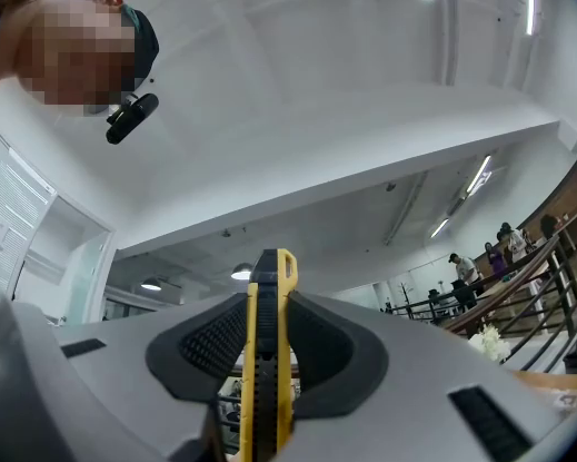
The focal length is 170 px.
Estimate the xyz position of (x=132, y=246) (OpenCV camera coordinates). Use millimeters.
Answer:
(-1899, 247, 1572)

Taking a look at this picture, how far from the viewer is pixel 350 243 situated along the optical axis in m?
5.607

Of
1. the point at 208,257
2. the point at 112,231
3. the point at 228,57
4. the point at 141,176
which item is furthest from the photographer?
the point at 208,257

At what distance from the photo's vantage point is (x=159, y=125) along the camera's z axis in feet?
5.533

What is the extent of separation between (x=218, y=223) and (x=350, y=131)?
1.558 meters

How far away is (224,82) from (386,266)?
6.841 meters

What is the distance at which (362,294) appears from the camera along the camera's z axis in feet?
21.782

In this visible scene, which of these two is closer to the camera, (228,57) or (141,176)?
(228,57)

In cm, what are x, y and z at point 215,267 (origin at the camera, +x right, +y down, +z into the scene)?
(-247.8, 130.4, 540.0)

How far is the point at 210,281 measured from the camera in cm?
616.4

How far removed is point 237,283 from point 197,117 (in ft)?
19.889

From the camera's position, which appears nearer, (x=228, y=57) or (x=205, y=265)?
(x=228, y=57)

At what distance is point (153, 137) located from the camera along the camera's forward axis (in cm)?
179.6

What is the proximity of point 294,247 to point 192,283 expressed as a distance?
10.838 ft

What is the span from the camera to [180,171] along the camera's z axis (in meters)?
2.046

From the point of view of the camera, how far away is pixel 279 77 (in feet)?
5.289

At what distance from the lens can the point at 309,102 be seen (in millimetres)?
1928

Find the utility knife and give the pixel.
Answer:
(266, 375)
